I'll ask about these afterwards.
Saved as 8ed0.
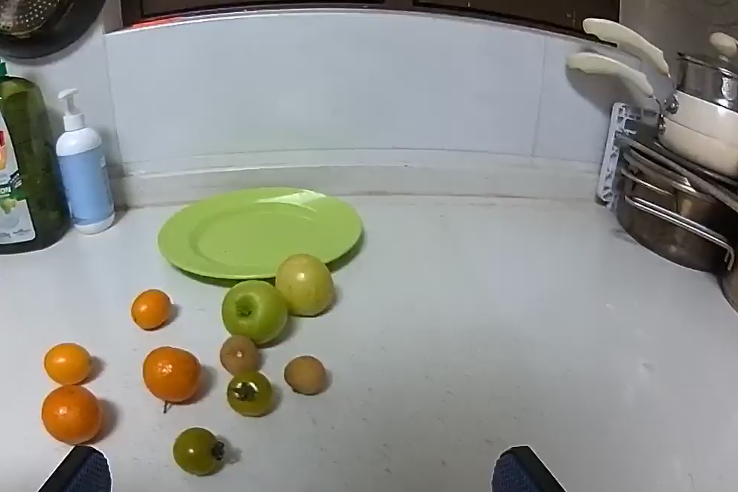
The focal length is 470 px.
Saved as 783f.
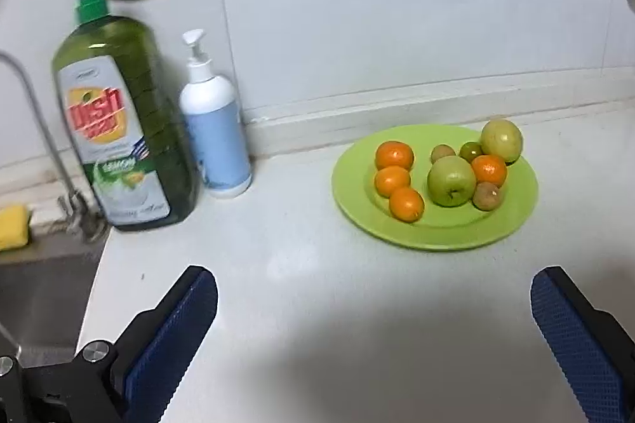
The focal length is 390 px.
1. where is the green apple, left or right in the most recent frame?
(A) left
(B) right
B
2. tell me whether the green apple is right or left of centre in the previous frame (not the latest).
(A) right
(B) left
B
